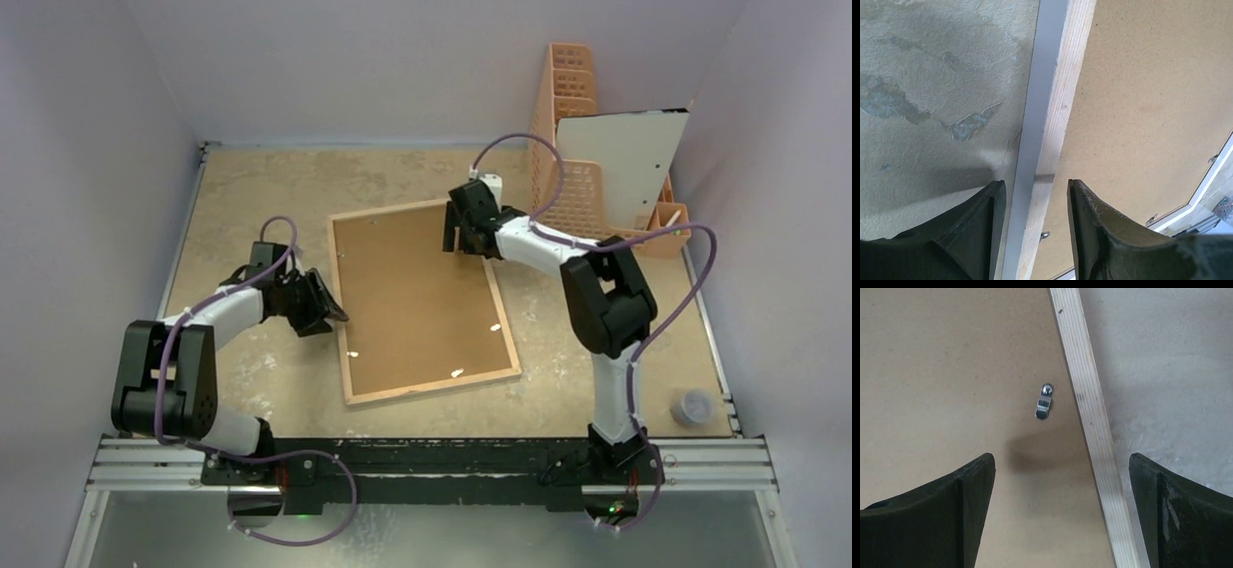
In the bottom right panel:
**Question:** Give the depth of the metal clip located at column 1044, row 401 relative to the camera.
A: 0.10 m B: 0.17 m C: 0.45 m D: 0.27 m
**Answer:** B

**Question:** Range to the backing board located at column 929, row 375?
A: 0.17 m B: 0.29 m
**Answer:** A

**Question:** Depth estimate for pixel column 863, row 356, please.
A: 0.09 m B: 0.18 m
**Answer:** B

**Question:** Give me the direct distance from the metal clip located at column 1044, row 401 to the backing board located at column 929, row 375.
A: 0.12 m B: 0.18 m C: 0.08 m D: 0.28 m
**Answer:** C

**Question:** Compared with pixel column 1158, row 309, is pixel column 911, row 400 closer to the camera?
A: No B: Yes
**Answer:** A

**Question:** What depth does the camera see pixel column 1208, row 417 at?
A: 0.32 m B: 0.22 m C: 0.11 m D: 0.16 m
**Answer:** D

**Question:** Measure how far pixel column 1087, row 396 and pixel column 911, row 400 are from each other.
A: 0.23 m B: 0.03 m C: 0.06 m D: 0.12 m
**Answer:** D

